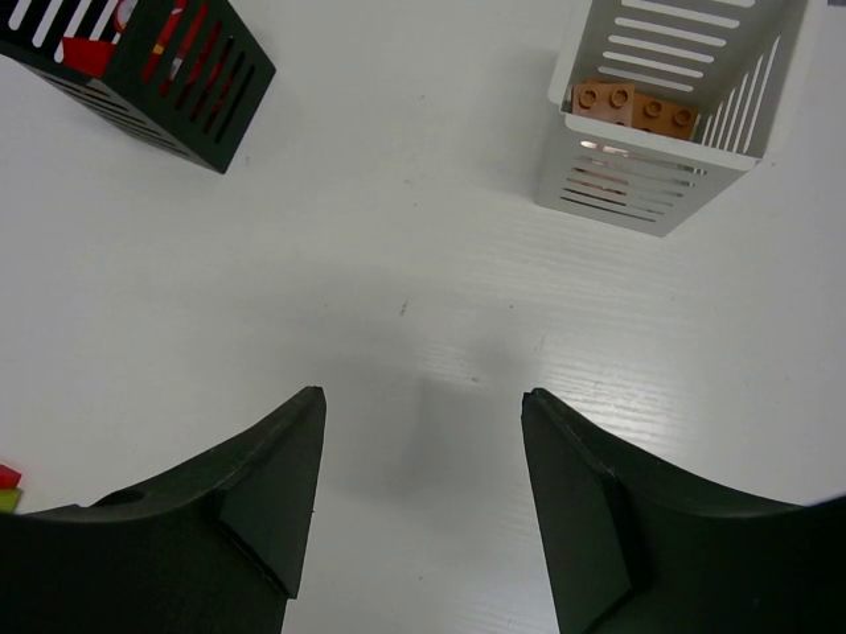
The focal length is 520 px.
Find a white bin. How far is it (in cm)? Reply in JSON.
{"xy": [727, 58], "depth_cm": 23.9}
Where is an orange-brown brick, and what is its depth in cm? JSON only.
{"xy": [606, 102], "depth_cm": 28.1}
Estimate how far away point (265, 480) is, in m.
0.094
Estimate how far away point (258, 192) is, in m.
0.315
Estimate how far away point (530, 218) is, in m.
0.296
